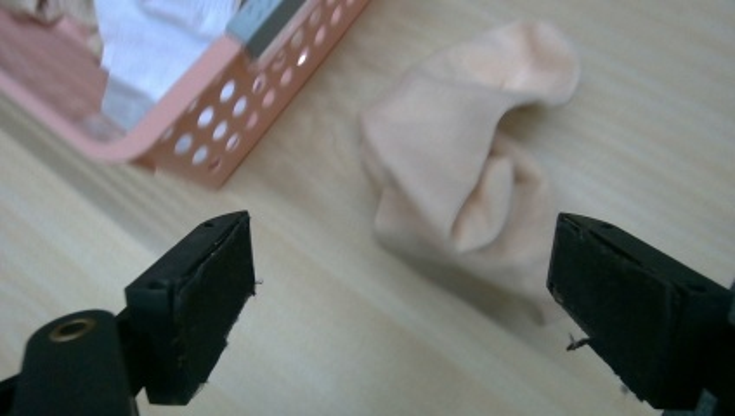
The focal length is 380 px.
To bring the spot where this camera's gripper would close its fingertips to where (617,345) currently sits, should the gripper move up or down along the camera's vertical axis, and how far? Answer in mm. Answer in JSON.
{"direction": "down", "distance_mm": 20}

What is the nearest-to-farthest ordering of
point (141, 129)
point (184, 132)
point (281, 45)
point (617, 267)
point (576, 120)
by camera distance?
point (617, 267)
point (141, 129)
point (184, 132)
point (281, 45)
point (576, 120)

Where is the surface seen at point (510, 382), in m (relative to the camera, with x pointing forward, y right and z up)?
(0.181, 0.069, -0.084)

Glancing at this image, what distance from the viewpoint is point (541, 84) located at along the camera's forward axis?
200 millimetres

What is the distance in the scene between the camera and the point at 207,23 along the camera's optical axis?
0.217 m

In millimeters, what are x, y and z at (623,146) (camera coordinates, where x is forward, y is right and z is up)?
(201, 138, 33)

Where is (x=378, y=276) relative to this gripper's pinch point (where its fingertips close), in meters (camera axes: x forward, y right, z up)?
(0.084, -0.003, -0.029)

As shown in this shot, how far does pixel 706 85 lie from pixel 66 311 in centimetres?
37.2

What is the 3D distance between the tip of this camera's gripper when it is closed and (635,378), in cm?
6.5

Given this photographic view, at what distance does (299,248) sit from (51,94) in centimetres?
13.1

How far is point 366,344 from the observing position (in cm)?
19.0

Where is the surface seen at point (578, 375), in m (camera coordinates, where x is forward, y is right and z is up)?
(0.179, 0.101, -0.080)

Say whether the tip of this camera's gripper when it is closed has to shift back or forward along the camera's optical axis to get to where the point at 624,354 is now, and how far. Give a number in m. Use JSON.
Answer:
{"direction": "back", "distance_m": 0.043}

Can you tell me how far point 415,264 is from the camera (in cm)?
19.6

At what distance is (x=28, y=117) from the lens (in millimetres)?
234

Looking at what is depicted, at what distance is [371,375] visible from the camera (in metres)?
0.187

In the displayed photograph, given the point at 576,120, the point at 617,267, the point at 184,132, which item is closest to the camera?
the point at 617,267

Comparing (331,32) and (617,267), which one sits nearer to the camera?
(617,267)

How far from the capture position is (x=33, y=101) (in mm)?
138

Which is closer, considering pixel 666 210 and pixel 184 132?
pixel 184 132

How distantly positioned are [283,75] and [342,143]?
0.047 metres

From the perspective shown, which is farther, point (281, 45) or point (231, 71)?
point (281, 45)

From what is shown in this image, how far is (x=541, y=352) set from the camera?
0.183m

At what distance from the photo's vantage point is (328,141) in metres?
0.215

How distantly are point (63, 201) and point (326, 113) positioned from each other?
164mm

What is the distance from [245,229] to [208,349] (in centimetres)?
2.8

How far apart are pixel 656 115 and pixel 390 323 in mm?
182
